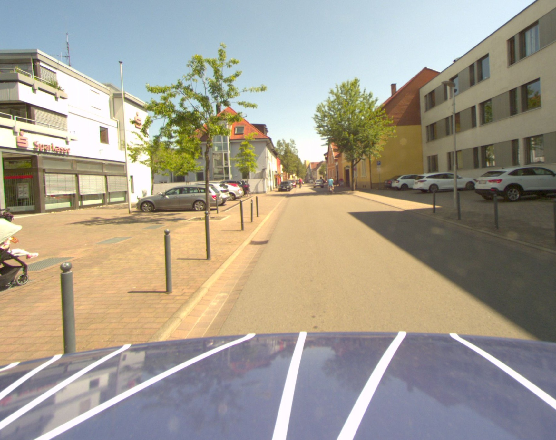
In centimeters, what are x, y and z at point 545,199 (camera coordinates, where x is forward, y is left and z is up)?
(1308, -1304, 97)

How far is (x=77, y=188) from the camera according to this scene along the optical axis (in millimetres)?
20748

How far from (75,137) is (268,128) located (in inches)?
1134

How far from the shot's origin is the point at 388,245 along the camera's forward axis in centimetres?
706

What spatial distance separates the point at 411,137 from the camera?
3069 centimetres

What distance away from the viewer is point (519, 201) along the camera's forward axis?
39.5 ft

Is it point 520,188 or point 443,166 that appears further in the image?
point 443,166

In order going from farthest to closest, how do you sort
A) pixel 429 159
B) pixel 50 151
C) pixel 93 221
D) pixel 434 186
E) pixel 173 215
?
pixel 429 159 → pixel 434 186 → pixel 50 151 → pixel 173 215 → pixel 93 221

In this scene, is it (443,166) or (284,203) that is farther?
(443,166)

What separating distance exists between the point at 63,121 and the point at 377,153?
965 inches

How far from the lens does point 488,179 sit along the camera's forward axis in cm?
1260

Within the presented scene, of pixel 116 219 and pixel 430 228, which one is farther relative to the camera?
pixel 116 219

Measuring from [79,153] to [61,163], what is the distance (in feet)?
5.41

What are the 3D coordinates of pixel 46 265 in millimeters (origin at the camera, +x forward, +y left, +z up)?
(6974, 4918, -923)

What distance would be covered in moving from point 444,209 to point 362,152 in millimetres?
16597

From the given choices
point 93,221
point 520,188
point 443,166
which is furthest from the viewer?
point 443,166

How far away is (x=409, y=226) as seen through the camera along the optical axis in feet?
30.5

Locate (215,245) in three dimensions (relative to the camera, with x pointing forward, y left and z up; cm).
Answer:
(842, 165, -65)

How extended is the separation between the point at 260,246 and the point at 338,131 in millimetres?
22394

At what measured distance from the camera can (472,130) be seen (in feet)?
70.5

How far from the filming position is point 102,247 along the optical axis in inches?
346

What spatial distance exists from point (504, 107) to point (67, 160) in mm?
28656

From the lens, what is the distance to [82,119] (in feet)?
70.0
